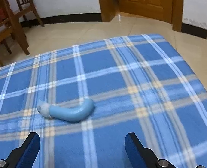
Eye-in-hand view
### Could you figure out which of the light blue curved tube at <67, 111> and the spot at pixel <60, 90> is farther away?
spot at pixel <60, 90>

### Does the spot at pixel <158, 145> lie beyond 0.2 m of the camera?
No.

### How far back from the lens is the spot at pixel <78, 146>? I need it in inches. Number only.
5.7

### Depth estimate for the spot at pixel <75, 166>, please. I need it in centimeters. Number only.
12.9

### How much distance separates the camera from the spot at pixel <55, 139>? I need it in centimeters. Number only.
15.2

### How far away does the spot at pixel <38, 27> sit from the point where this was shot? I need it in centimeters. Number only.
202.9

